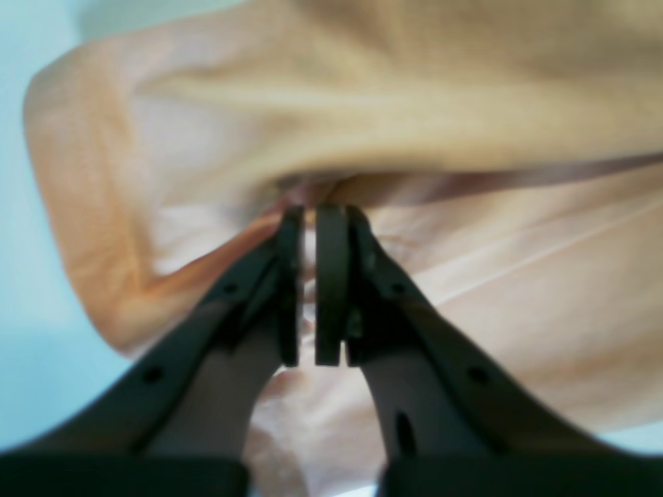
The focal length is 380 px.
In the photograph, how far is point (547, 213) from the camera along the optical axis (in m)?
0.112

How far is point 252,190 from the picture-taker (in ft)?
0.403

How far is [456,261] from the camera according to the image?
0.119 metres

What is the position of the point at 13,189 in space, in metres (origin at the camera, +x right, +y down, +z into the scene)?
(-0.138, -0.026, 0.157)

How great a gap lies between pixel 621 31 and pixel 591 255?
6.0 cm

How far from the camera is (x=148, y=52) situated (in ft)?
0.391

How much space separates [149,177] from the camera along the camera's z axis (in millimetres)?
128

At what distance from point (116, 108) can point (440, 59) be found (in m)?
0.105

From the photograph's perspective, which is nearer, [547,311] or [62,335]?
[547,311]

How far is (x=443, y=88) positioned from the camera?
111mm

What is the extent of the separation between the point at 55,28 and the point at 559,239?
19.1 centimetres

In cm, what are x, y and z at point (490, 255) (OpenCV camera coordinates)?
(4.9, 0.2, 11.8)

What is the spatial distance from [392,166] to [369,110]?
0.058 ft

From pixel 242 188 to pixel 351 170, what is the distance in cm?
3.6

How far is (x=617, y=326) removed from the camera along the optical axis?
0.113m

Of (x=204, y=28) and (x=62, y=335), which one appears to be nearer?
(x=204, y=28)

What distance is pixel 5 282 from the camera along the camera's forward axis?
16.9 cm

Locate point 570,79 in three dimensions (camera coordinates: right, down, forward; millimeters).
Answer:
(67, -47, 107)

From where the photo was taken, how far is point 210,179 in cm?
12.5

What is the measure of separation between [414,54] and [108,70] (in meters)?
0.098
